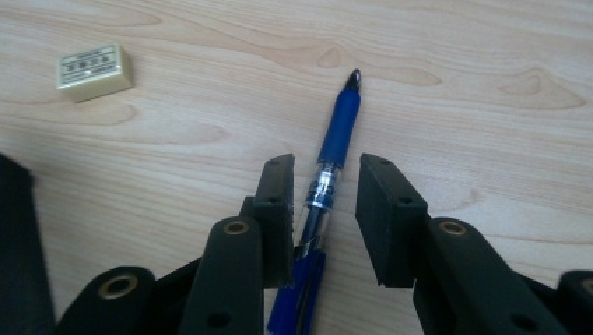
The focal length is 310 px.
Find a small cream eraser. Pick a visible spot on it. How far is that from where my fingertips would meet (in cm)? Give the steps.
Where the fingertips would meet: at (320, 184), depth: about 11.2 cm
Small cream eraser: at (93, 71), depth: about 15.2 cm
Forward = object depth - fingertip depth = 15.2 - 11.2 = 4.0 cm
Right of the fingertips: about -11.1 cm
Down from the fingertips: about -5.5 cm
Total distance = sqrt(forward^2 + right^2 + down^2) = sqrt(4.0^2 + (-11.1)^2 + (-5.5)^2) = 13.0 cm
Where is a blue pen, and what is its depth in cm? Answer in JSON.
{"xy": [339, 131], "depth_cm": 13.6}
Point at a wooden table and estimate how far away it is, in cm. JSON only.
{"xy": [490, 84], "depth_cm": 15.3}
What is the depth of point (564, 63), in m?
0.156
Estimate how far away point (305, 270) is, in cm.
11.3
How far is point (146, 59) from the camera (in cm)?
17.0
